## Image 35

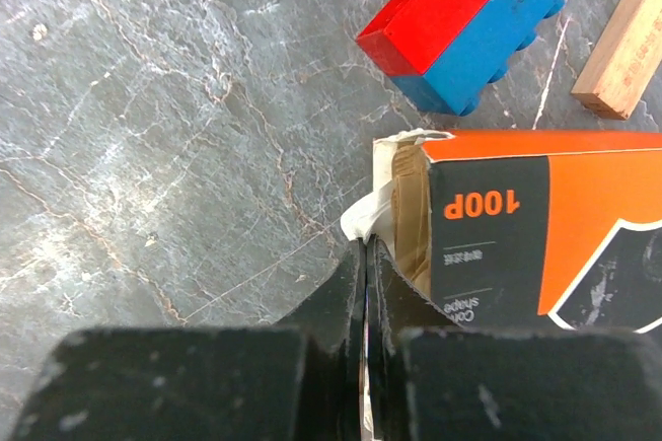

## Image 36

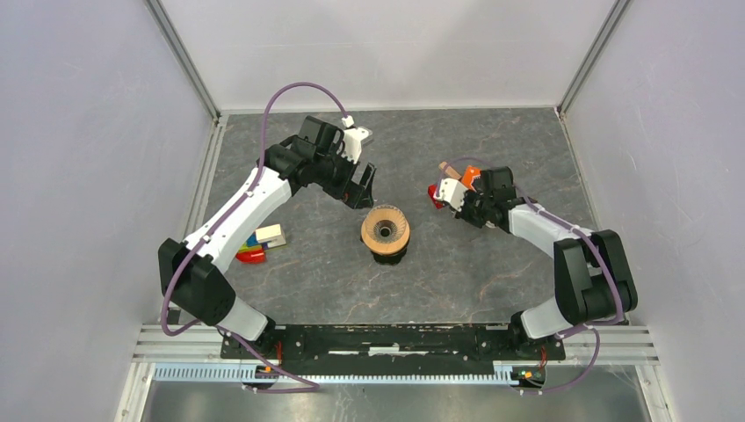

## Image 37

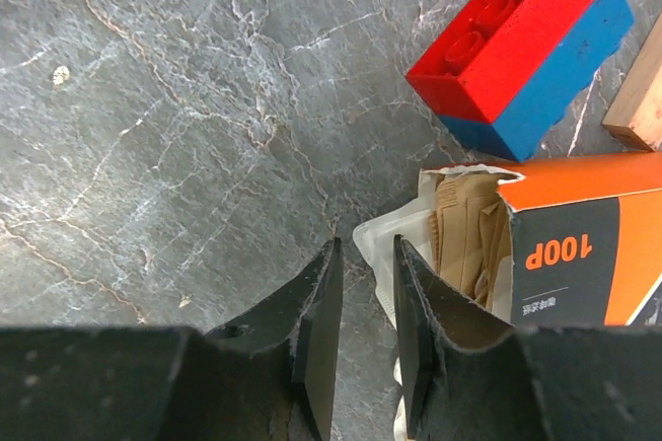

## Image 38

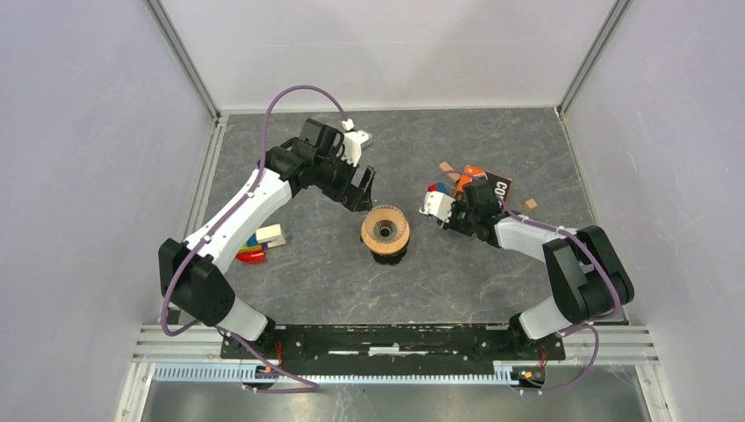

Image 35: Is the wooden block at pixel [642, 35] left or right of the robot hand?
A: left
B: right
B
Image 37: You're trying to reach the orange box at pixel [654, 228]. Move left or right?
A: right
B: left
A
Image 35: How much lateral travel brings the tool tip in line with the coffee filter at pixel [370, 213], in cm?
right: 0.1 centimetres
